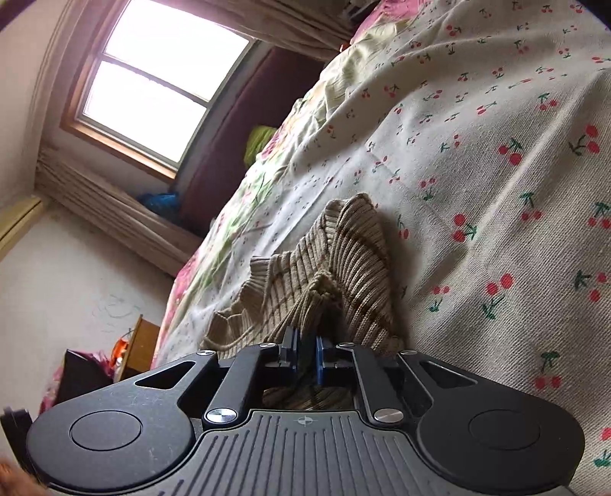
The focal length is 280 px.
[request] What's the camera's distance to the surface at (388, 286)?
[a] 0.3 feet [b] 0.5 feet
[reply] [b] 0.5 feet
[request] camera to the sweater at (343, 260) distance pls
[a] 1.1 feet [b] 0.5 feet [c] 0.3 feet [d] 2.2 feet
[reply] [b] 0.5 feet
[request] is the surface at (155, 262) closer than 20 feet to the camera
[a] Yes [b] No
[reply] [a] Yes
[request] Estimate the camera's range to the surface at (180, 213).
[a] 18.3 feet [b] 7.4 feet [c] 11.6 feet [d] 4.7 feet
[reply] [b] 7.4 feet
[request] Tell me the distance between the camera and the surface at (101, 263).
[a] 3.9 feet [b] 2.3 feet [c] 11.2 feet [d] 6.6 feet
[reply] [d] 6.6 feet
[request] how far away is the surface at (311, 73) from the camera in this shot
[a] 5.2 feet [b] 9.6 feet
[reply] [a] 5.2 feet
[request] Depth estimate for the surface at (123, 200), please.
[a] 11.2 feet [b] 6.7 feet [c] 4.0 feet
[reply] [b] 6.7 feet
